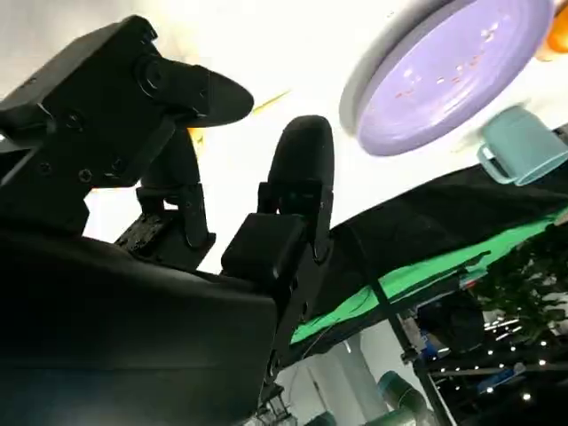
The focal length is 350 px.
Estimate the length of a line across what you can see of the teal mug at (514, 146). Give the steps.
Physical size ≈ 11.5 cm
Opposite edges: (489, 120), (543, 175)
Apparent size = √((543 − 489)² + (175 − 120)²) = 77 px
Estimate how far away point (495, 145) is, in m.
0.505
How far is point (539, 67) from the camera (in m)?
0.422
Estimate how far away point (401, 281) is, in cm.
92.0
